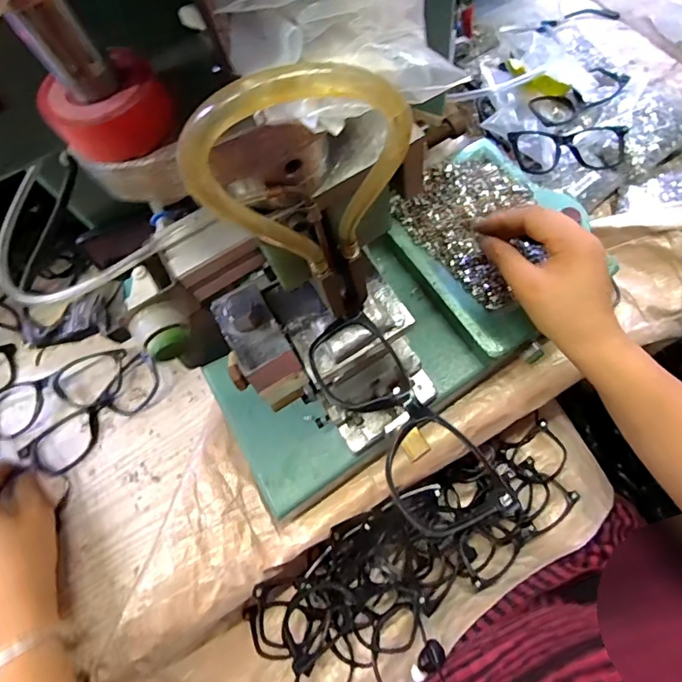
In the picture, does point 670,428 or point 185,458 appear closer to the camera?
point 670,428

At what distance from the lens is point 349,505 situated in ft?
1.466

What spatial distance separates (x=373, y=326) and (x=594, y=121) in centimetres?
45.8

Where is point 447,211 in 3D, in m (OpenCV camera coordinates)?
(0.103, -0.126, 0.443)

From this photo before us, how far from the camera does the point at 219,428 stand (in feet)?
1.569

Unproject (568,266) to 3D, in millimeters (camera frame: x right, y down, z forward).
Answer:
(160, -54, 322)

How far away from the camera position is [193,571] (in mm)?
442

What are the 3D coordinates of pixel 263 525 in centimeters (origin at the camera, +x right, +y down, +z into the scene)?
(-6.2, 14.8, 45.3)

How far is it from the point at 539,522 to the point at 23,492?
1.588ft

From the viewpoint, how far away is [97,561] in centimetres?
47.7

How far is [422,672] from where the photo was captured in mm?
362

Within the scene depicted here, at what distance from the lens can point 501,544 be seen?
515 millimetres

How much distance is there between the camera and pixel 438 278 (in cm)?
43.0

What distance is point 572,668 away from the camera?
27.4 centimetres

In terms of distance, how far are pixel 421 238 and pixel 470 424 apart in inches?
6.99

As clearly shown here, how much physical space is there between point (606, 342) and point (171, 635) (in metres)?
0.404

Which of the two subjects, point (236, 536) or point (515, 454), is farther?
point (515, 454)

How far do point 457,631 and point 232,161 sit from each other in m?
0.433

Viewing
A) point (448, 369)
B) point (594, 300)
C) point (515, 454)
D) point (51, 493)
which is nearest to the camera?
point (594, 300)

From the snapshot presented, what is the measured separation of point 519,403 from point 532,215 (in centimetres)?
18.8

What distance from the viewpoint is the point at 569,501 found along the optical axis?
1.688 ft

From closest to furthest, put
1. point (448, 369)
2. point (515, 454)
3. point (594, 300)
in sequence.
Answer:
1. point (594, 300)
2. point (448, 369)
3. point (515, 454)
